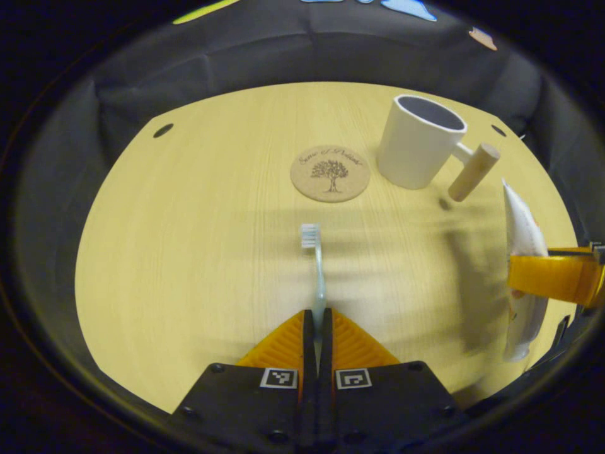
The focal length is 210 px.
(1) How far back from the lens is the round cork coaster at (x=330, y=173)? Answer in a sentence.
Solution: Along the camera's viewing axis, the round cork coaster at (x=330, y=173) is 8.2 inches out.
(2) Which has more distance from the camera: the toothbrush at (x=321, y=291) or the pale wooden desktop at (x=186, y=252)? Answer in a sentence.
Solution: Of the pair the pale wooden desktop at (x=186, y=252) and the toothbrush at (x=321, y=291), the one farther out is the pale wooden desktop.
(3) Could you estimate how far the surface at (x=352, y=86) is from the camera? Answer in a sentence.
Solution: In this image, the depth of the surface at (x=352, y=86) is roughly 13.5 inches.
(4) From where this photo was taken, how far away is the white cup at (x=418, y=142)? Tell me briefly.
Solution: The white cup at (x=418, y=142) sits 5.6 inches from the camera.
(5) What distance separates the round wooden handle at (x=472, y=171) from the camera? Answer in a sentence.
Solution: Measured from the camera, the round wooden handle at (x=472, y=171) is 4.9 inches away.
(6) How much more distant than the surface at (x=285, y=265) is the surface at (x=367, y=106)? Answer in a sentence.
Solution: The range offset of the surface at (x=367, y=106) beyond the surface at (x=285, y=265) is 4.7 inches.
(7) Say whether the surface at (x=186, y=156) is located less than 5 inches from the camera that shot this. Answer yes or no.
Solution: no
